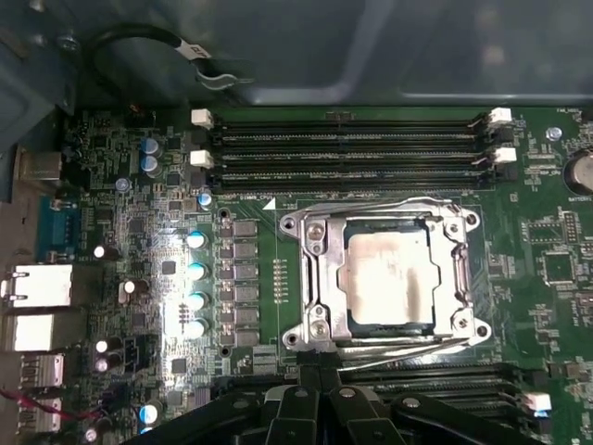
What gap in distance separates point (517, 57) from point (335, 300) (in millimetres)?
137

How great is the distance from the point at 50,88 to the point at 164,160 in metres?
0.060

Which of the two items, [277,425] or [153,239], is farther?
[153,239]

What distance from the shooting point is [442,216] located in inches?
7.27

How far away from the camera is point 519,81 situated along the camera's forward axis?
181 mm

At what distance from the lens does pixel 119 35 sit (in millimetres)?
132

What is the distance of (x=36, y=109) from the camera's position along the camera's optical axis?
0.438 ft

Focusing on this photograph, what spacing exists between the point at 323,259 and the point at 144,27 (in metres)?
0.122

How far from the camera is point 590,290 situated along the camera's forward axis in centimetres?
18.9

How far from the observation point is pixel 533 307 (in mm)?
187

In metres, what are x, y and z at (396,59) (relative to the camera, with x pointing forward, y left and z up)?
(0.161, -0.044, 0.074)

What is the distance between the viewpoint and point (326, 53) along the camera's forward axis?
0.160 m

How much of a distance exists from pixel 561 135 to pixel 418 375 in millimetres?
153

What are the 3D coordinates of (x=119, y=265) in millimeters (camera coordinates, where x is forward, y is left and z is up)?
(179, 87, -19)

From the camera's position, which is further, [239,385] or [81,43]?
[239,385]

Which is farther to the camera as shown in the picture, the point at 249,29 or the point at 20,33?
the point at 249,29

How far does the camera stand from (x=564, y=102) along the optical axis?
0.664 feet
